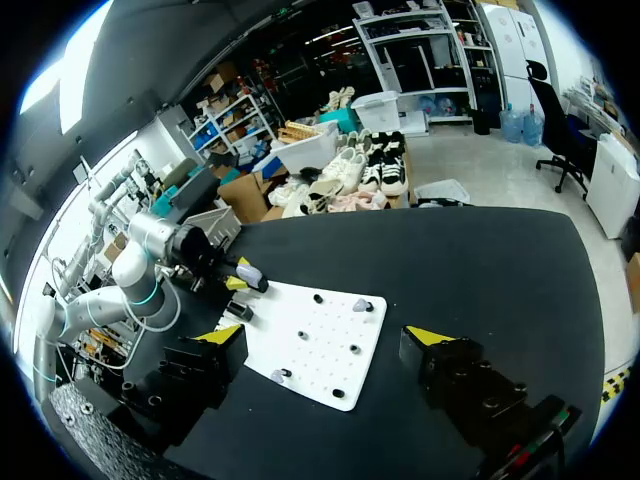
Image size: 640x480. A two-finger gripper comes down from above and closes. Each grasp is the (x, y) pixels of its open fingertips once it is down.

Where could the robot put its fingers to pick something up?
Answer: [[284, 357], [287, 397]]

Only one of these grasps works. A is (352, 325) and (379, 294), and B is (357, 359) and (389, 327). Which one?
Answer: A

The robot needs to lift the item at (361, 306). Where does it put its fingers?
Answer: [[362, 295], [364, 318]]

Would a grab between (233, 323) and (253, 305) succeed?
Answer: Yes

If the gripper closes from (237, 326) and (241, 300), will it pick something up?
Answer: No

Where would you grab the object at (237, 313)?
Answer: [[239, 324], [248, 304]]

